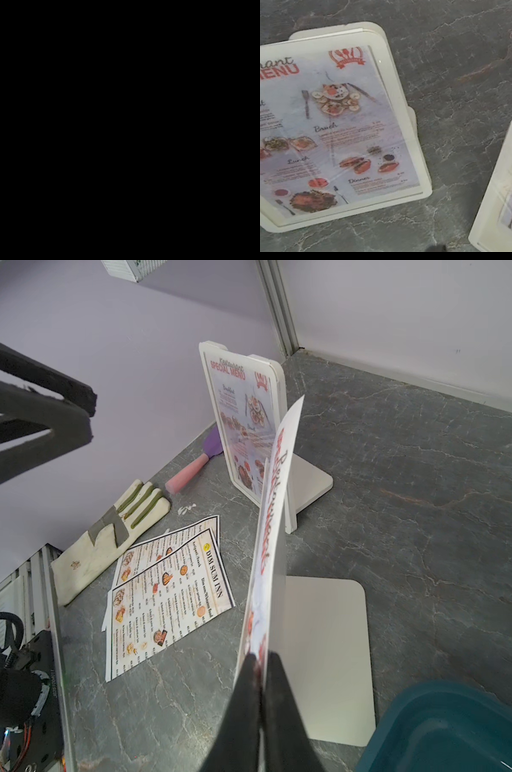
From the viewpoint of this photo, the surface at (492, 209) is 285 mm away.
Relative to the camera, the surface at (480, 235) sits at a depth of 339 mm.
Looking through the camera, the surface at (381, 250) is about 394 mm away.
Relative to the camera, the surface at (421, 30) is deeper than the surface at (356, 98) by 200 mm.
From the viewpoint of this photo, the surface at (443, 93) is 436 mm away.
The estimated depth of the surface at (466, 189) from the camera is 390 mm.
